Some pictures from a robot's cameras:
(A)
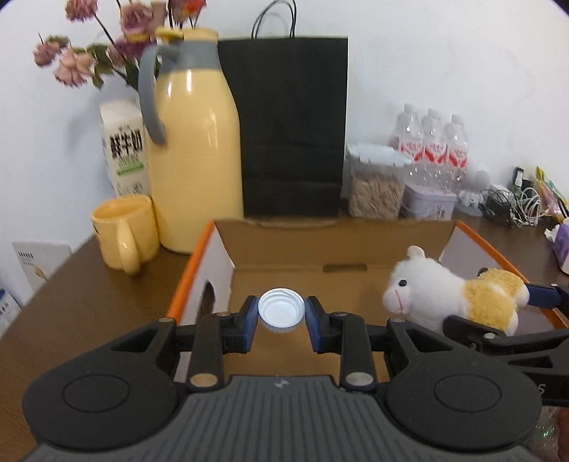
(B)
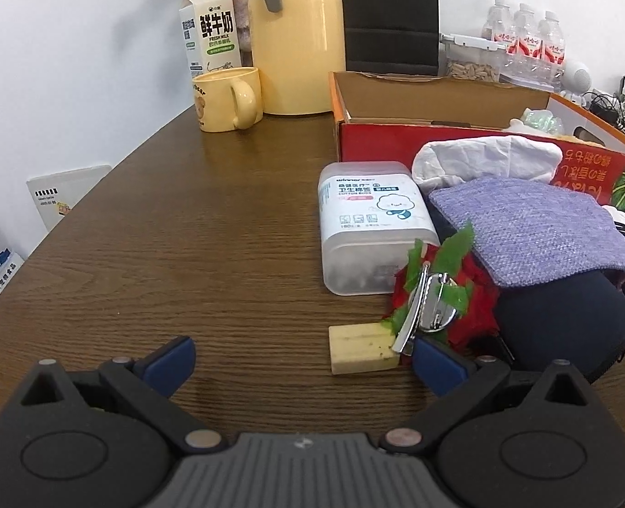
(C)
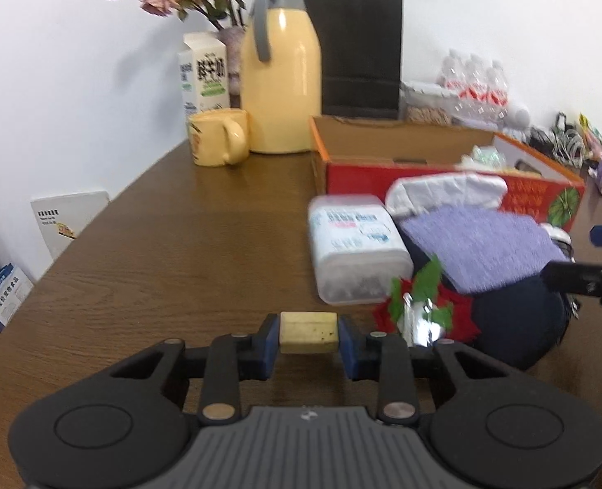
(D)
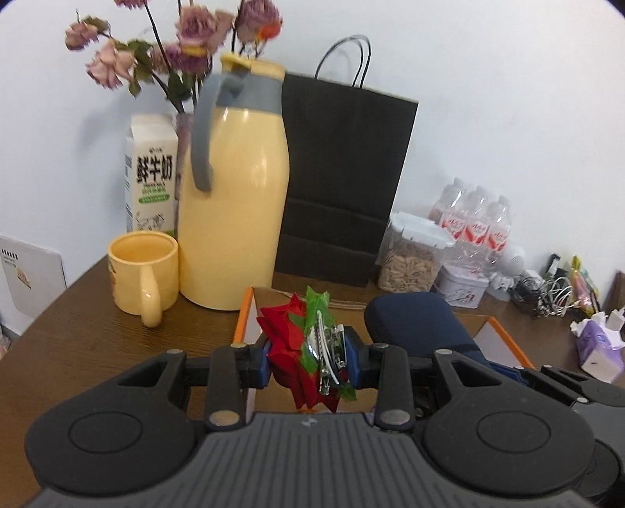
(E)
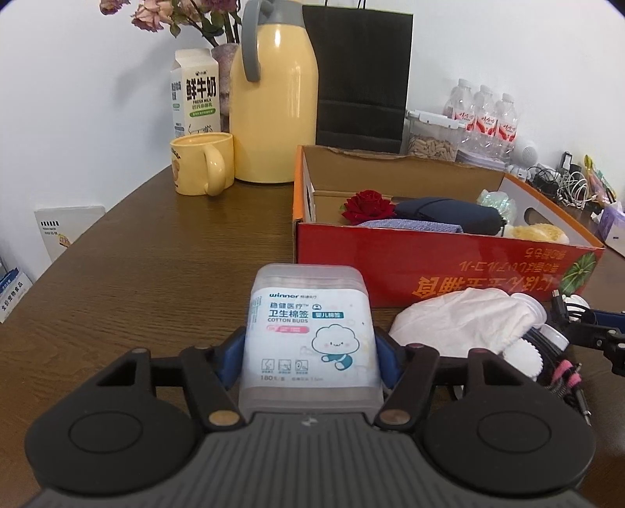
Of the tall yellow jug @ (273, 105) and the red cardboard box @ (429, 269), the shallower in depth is the red cardboard box.
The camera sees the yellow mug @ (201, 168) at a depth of 362 mm.
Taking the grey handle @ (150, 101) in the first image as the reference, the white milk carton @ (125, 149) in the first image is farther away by 137 mm.
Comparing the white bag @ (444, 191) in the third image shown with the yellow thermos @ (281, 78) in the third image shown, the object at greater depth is the yellow thermos.
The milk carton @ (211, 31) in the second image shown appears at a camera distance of 451 mm.
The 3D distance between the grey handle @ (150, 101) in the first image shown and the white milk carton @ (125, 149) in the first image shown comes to 183 mm.
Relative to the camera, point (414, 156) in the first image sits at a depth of 487 mm.
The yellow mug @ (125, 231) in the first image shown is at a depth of 279 mm.
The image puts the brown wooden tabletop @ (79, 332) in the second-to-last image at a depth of 256 mm.
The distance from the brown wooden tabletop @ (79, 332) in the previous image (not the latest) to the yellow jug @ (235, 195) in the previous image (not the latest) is 251 mm.
